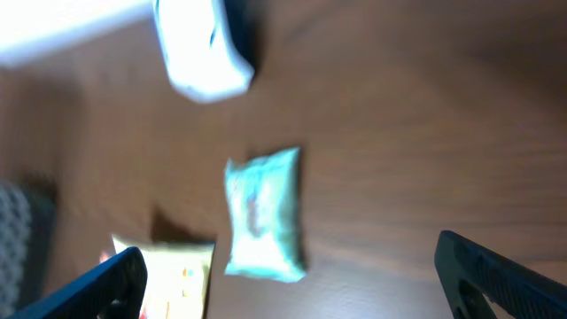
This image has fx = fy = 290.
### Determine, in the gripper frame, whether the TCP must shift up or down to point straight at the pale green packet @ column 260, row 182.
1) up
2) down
2

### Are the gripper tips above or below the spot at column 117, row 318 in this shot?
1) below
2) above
2

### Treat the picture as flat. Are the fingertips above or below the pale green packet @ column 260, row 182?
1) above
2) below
2

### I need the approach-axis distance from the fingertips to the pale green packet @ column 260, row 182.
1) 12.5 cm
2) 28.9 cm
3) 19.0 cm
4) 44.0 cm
3

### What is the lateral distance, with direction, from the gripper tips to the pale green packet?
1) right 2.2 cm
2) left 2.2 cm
2

